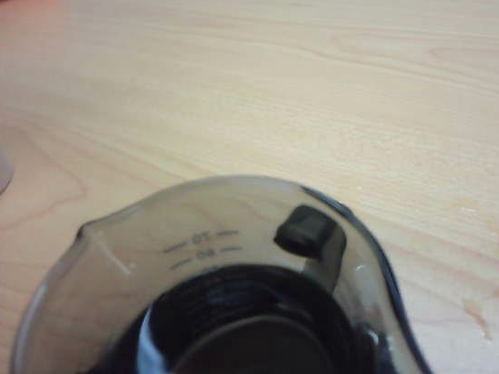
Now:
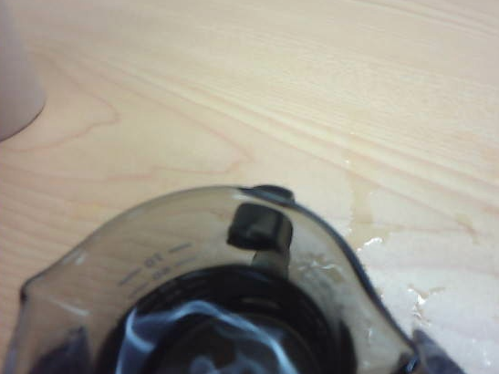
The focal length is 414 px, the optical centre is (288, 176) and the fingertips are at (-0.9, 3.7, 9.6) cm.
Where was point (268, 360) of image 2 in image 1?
out of view
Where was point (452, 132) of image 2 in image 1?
[451, 199]
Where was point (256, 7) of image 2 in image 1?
[239, 72]
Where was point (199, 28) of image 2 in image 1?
[178, 95]
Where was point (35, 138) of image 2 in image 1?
out of view
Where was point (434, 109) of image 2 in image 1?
[429, 172]
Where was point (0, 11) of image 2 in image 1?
out of view
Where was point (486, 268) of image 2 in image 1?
out of view
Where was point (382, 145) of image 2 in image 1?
[373, 216]
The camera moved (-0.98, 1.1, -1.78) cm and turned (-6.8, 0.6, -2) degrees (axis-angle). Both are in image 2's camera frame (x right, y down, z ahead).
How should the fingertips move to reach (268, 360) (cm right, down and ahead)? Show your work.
Same point in image 1: out of view, so can't triangulate
Depth ~ 10.6 cm
Right of the camera = (x - centre x) * depth / focal length = (268 - 288) * 10.6 / 414 = -0.5 cm
Down from the camera = (y - centre y) * depth / focal length = (360 - 176) * 10.6 / 414 = 4.7 cm
Offset = (right, down, depth) - fingertips = (-0.5, 4.7, 10.6) - (-0.9, 3.7, 9.6) = (0.4, 1.0, 1.0) cm
If I closed now, would that point be between the fingertips? maybe
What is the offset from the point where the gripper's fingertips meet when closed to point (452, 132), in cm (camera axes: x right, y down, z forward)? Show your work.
Same point in image 1: (451, 199)
Lens distortion: small
Without the rotation = (451, 199) rotated by (6.8, -0.6, 2) degrees = (446, 155)
Shift in y = 155 - 132 = 23 px
Pixels from centre = 155 - 176 = -21 px
Depth = (focal length * move down - pixels from centre * move ahead) / shift = (414 * 1.1 - (-21) * (-1.78)) / 23 = (455.4 - 37.38) / 23 = 418.02 / 23 = 18.2 cm
Right of the camera = (x - centre x) * depth / focal length = (452 - 288) * 18.2 / 414 = 7.2 cm
Down from the camera = (y - centre y) * depth / focal length = (132 - 176) * 18.2 / 414 = -1.9 cm
Offset = (right, down, depth) - fingertips = (7.2, -1.9, 18.2) - (-0.9, 3.7, 9.6) = (8.1, -5.6, 8.6) cm
If I closed now, would that point be between the fingertips? no
